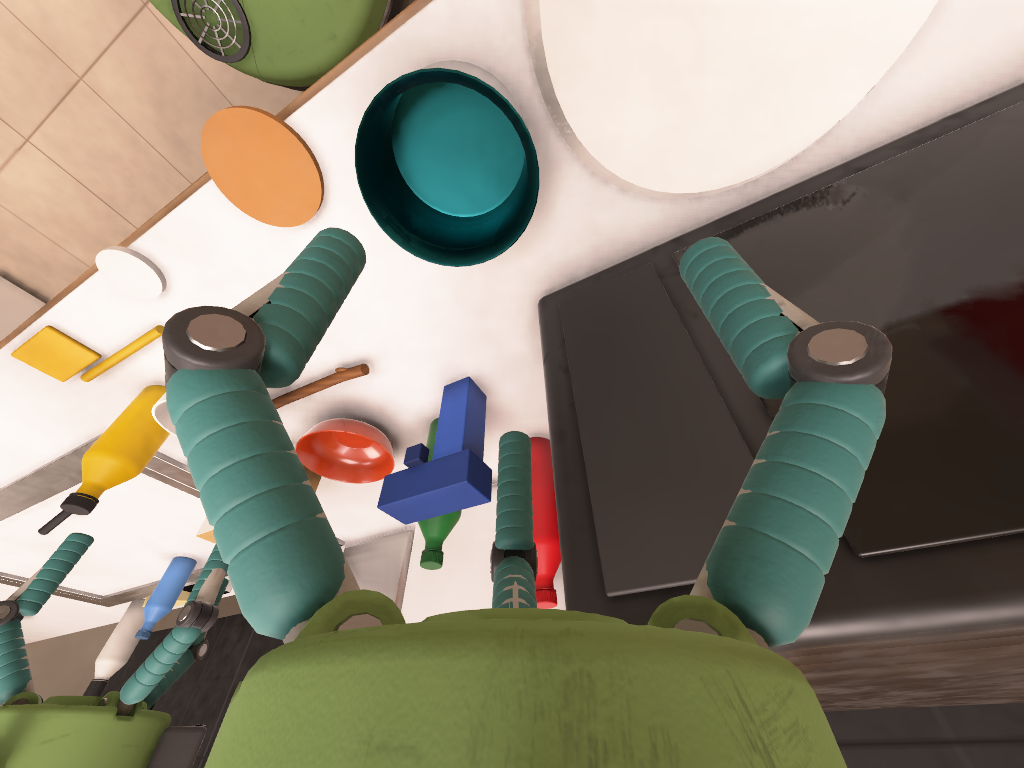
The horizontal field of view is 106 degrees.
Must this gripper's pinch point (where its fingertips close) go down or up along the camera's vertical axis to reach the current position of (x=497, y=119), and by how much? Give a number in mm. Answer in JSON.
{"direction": "up", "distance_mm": 209}

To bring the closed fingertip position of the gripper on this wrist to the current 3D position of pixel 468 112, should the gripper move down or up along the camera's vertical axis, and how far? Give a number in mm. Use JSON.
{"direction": "up", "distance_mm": 212}

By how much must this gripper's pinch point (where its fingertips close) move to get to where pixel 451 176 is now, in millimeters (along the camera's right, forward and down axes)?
(-59, 232, -177)

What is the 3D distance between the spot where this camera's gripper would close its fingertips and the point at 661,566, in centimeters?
16.4

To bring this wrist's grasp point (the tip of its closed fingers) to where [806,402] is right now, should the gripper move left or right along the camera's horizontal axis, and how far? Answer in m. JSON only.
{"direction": "right", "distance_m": 0.047}

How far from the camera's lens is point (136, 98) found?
1050 millimetres

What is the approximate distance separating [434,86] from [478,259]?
0.460 feet

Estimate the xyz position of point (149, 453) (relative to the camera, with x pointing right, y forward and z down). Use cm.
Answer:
(-48.6, 51.8, 9.3)

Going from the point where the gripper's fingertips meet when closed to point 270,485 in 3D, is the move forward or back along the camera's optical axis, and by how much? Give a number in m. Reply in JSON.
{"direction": "back", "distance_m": 0.072}

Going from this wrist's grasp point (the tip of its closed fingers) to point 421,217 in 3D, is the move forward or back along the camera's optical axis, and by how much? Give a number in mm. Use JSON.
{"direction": "forward", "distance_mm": 227}

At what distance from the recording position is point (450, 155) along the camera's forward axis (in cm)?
34.9

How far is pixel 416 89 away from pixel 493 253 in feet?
0.473

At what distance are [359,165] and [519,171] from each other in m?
0.148

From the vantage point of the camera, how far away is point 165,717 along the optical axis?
0.230 meters

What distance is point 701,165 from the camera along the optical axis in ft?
1.127

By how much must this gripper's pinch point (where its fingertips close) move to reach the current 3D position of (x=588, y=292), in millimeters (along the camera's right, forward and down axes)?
(77, 274, -79)

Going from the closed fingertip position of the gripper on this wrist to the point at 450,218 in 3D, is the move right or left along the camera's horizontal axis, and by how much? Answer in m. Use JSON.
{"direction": "left", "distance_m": 0.063}

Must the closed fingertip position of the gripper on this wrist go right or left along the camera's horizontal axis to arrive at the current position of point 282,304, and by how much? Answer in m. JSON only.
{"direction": "left", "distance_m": 0.049}

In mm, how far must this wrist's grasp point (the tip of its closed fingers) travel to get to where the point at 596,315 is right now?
262

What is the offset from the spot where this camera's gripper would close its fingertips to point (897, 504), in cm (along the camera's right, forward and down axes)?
(17.8, 5.2, 7.3)
